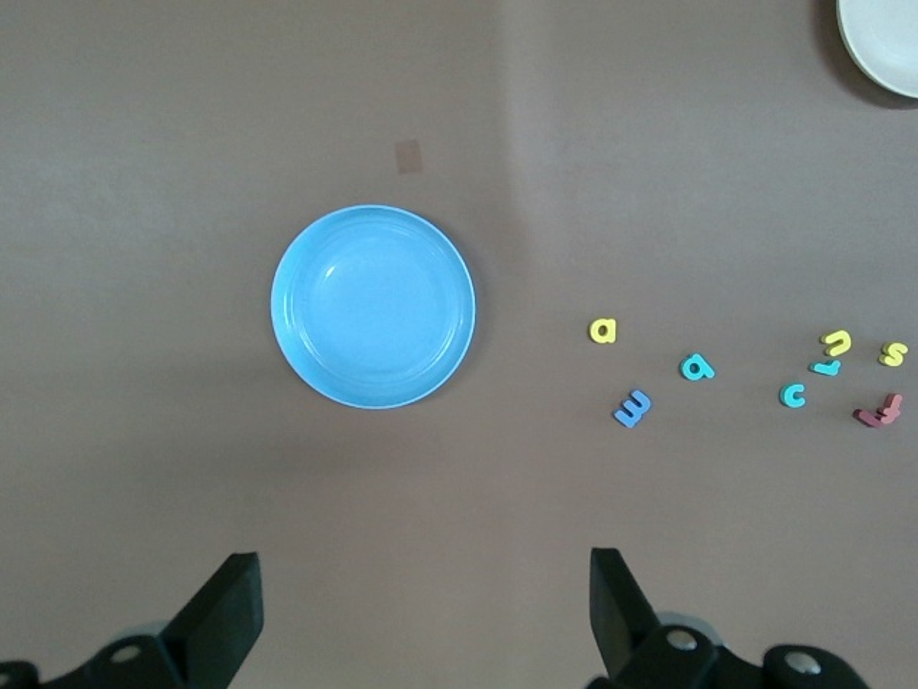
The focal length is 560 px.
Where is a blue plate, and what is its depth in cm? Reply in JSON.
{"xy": [373, 306], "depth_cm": 55.7}
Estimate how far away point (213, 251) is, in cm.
55.3
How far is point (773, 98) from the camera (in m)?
0.530
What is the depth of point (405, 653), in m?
0.629
